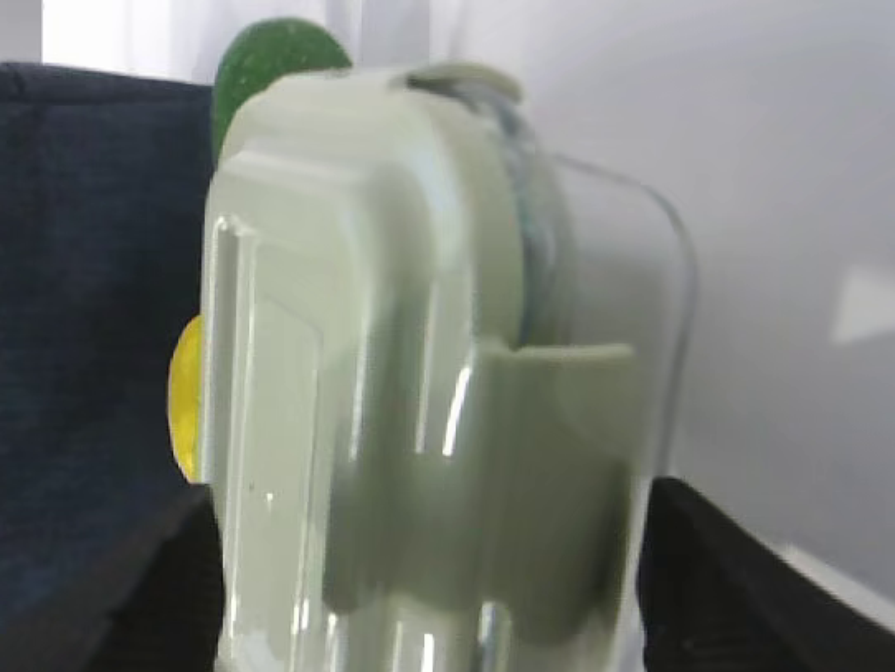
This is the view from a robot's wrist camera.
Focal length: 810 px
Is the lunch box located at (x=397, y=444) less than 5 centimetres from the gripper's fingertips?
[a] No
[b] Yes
[b]
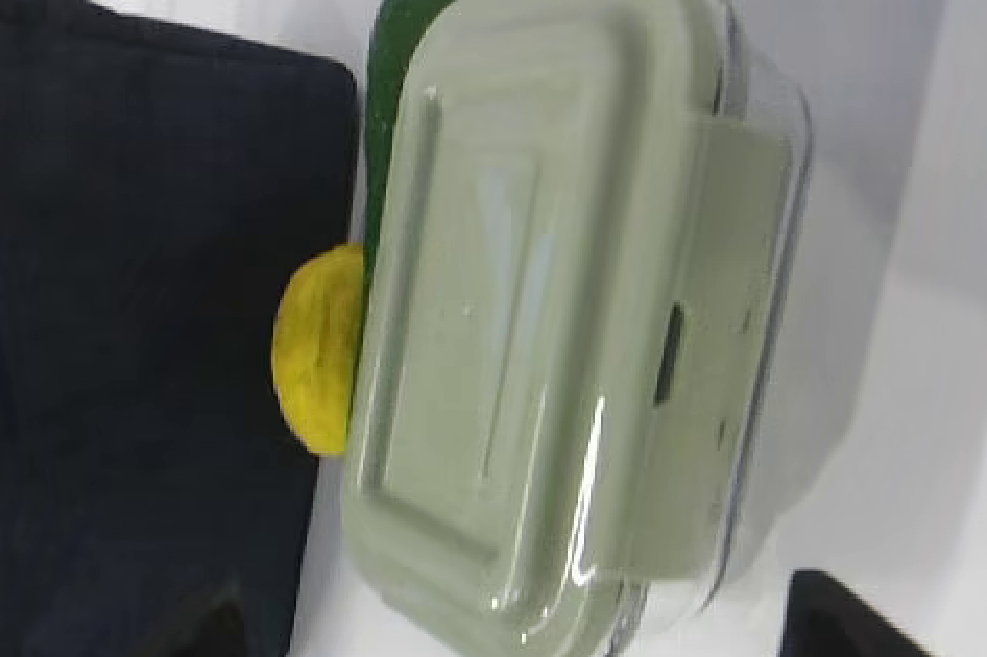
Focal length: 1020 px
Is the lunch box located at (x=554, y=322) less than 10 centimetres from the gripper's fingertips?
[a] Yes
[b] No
[a]
